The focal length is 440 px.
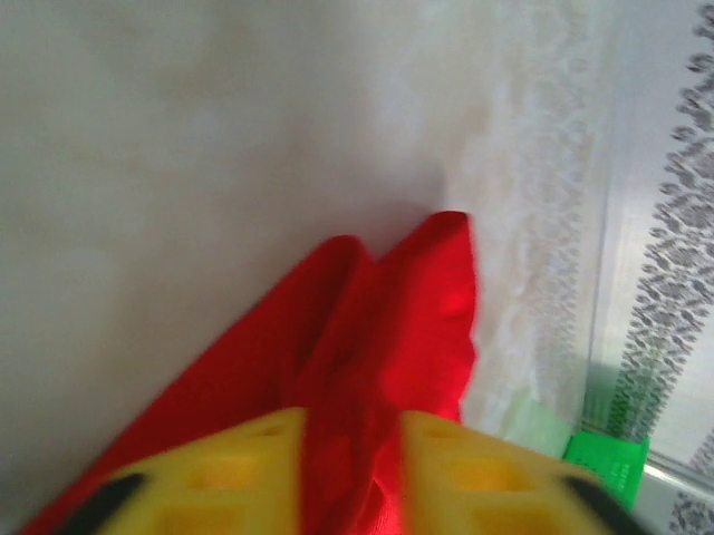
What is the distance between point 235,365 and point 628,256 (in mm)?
503

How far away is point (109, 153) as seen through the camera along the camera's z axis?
66mm

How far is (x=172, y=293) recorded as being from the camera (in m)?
0.081

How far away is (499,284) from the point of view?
221mm

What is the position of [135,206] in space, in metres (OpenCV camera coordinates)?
(-0.035, -0.011, 0.071)

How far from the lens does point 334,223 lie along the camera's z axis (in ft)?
0.362

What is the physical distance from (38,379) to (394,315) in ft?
0.255

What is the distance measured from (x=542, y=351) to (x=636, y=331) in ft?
1.023

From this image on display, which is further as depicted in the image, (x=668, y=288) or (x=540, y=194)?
(x=668, y=288)

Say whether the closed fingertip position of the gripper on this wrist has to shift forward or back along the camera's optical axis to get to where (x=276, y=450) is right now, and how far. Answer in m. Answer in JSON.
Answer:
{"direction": "back", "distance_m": 0.022}

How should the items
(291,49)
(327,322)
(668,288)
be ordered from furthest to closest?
(668,288), (327,322), (291,49)

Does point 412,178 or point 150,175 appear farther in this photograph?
point 412,178

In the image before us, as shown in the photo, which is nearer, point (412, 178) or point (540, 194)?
point (412, 178)

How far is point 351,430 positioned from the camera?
0.336ft

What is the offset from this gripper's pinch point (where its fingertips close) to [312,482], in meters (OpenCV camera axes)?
(-0.009, 0.013, 0.004)

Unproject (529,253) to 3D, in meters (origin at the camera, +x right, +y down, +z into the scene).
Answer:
(0.102, -0.010, 0.249)

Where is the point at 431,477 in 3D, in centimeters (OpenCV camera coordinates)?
(1.2, 3.1, 6.5)

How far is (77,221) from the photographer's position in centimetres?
6.5

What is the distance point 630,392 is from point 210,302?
0.796 meters

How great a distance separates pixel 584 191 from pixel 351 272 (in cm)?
26.7

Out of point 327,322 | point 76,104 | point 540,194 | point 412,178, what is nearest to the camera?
point 76,104

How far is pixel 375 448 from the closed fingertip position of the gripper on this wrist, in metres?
0.013

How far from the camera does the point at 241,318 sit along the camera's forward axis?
9.5cm

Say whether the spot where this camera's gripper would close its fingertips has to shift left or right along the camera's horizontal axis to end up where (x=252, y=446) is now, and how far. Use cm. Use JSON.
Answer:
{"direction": "left", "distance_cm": 1.7}

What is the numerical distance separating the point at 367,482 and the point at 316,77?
9.0 centimetres

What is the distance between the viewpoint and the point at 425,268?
128 mm

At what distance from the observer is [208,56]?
74mm
